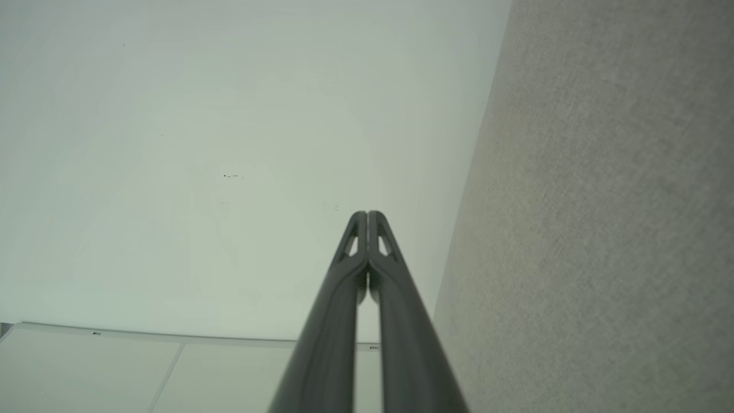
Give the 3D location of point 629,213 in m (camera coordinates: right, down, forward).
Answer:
(0.138, 0.005, 0.141)

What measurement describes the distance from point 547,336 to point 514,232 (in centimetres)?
8.7

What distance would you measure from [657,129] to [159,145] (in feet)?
2.495

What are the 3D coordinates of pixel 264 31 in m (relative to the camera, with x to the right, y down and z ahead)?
(-0.180, -0.307, 0.489)

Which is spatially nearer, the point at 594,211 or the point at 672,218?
the point at 672,218

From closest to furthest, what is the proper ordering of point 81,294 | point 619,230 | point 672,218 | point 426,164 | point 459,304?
point 672,218 < point 619,230 < point 459,304 < point 426,164 < point 81,294

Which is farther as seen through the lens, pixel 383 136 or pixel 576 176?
pixel 383 136

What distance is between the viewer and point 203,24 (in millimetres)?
483

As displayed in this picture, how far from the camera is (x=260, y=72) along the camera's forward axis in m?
0.527

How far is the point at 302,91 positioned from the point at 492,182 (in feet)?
1.343

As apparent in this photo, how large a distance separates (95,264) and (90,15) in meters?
0.673

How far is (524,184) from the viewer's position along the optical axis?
0.769 ft

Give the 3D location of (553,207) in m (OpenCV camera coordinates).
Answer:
(0.135, 0.002, 0.198)

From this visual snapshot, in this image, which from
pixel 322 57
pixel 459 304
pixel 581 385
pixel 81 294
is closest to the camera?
pixel 581 385

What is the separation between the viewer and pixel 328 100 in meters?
0.552

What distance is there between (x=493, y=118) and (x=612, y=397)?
0.834ft

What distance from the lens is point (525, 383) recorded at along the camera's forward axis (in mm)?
231

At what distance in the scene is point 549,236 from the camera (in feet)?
0.663

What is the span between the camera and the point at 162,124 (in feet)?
1.881

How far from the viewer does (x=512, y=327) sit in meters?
0.253

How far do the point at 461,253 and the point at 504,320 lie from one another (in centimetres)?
13.7

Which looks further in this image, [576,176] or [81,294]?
[81,294]

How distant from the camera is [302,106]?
0.560 metres
